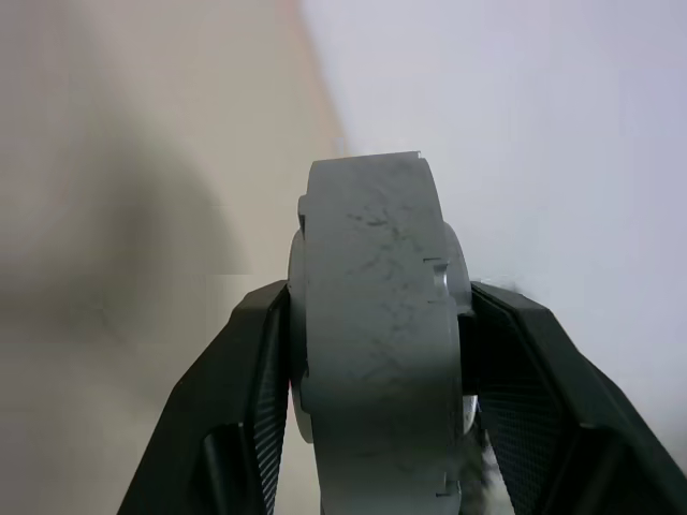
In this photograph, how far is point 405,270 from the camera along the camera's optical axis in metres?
0.079

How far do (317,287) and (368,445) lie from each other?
0.030 metres

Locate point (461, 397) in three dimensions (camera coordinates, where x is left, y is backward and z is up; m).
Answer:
(-0.022, -0.074, -0.024)

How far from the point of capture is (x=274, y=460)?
79mm

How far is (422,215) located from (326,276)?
24 mm

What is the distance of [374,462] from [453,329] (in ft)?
0.095

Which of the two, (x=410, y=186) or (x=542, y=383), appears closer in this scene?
(x=542, y=383)

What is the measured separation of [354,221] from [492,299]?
3.2 centimetres

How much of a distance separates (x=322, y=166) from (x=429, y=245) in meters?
0.033

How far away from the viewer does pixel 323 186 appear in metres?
0.094

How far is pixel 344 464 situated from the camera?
3.06 inches

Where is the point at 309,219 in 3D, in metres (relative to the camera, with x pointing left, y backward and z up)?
(0.006, -0.087, 0.009)

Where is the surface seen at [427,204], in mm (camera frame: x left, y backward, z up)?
(-18, -88, 12)

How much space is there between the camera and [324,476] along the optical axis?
7.9 centimetres

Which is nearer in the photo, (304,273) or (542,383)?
(542,383)

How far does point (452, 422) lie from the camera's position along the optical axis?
0.075 meters

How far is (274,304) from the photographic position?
0.083 meters

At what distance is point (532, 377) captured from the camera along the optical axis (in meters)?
0.067

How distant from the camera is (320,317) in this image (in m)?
0.076
